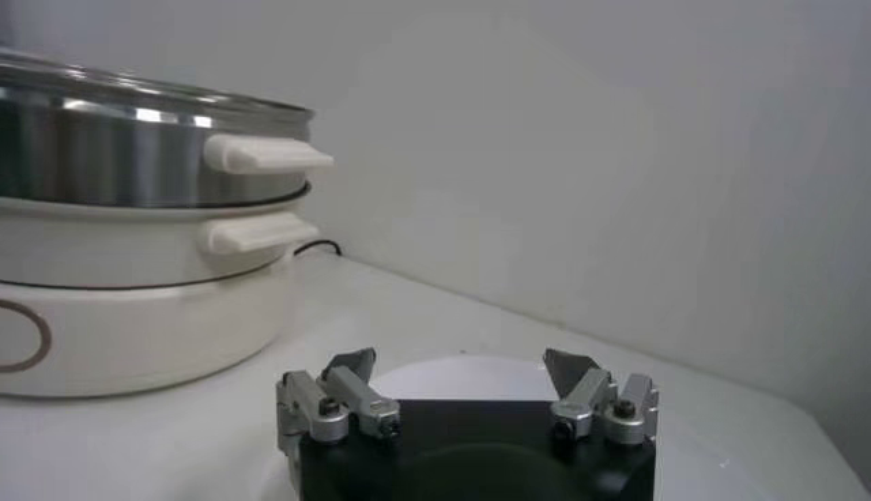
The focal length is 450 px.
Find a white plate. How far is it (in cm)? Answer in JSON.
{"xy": [449, 375], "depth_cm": 39.5}
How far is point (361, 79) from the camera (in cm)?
65.3
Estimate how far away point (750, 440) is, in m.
0.415
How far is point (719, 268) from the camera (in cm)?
51.1
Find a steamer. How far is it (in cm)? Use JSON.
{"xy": [124, 143], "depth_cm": 27.2}
